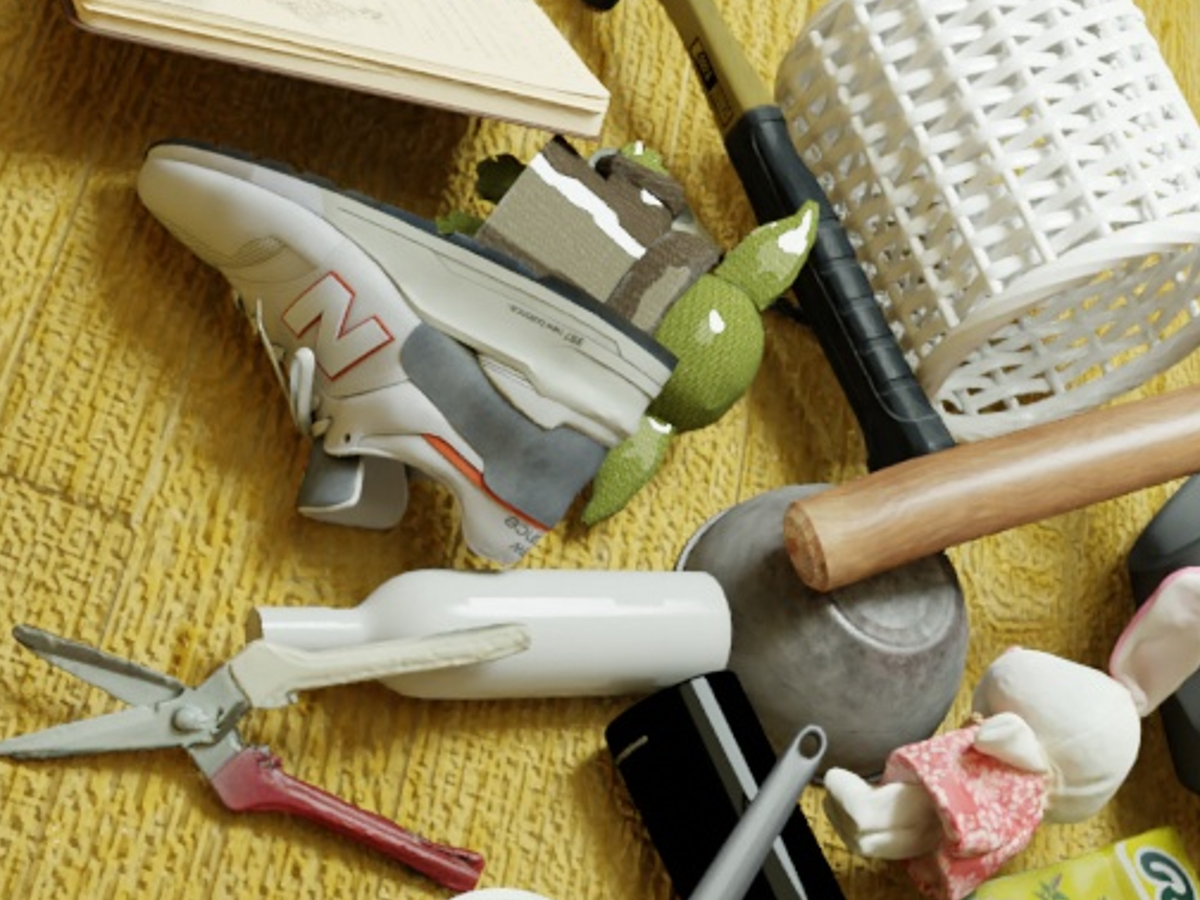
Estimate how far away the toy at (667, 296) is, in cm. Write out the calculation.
Endpoints: (480, 162), (638, 493)
Physical size ≈ 16.3 cm
Size in pixels = √((638 - 480)² + (493 - 162)²) = 367 px
Focal length ≈ 2180 px
Distance = focal length · physical size / size in pixels = 2180 · 16.3 / 367 = 96.8 cm
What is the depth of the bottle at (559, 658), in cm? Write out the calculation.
Endpoints: (257, 633), (734, 633)
Physical size ≈ 19.2 cm
Size in pixels = 734 - 257 = 477 px
Distance = focal length · physical size / size in pixels = 2180 · 19.2 / 477 = 87.7 cm
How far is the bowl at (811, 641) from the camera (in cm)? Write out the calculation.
Endpoints: (733, 505), (881, 771)
Physical size ≈ 13.6 cm
Size in pixels = √((881 - 733)² + (771 - 505)²) = 304 px
Distance = focal length · physical size / size in pixels = 2180 · 13.6 / 304 = 97.5 cm
